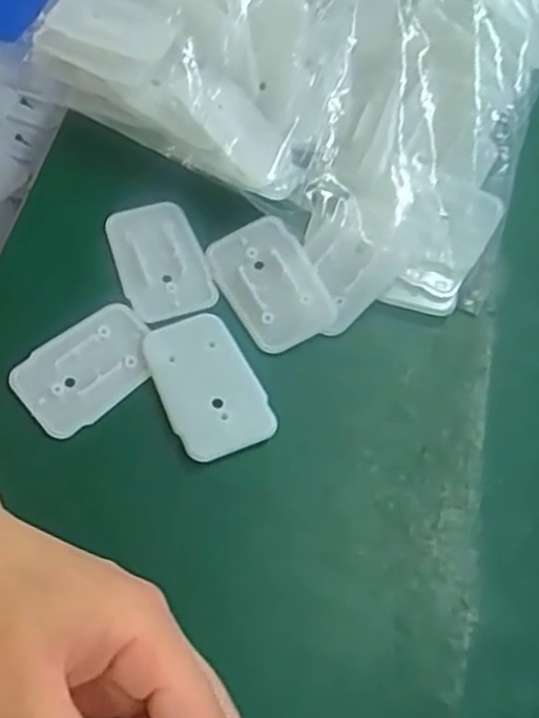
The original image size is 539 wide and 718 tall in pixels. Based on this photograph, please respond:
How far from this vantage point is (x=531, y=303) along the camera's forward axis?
406 mm

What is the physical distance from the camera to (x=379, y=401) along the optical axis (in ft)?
1.224

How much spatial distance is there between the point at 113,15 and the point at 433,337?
233 mm

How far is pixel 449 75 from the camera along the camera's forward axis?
39.9 cm

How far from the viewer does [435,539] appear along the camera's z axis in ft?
1.139

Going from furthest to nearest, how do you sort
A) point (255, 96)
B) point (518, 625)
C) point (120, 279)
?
point (255, 96)
point (120, 279)
point (518, 625)

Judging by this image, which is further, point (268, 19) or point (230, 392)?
point (268, 19)

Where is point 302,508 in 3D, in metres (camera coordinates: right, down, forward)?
(0.011, 0.063, 0.345)

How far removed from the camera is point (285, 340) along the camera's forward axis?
375mm

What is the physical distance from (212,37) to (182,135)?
0.053 m

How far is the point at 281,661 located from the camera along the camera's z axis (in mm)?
325

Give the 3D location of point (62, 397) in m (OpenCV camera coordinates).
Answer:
(-0.097, 0.017, 0.349)

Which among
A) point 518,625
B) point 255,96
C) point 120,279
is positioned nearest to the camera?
point 518,625

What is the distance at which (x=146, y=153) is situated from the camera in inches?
15.80

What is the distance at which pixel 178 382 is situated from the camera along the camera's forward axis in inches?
14.09

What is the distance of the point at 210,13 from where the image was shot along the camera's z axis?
38.7cm

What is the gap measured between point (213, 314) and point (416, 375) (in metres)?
0.099

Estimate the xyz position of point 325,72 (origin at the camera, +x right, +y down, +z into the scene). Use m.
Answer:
(0.026, -0.146, 0.390)

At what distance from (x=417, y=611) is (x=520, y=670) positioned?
0.041m

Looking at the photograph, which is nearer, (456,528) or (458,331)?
(456,528)

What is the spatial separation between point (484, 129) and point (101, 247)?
0.199m

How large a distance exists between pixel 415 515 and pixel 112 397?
0.463 ft
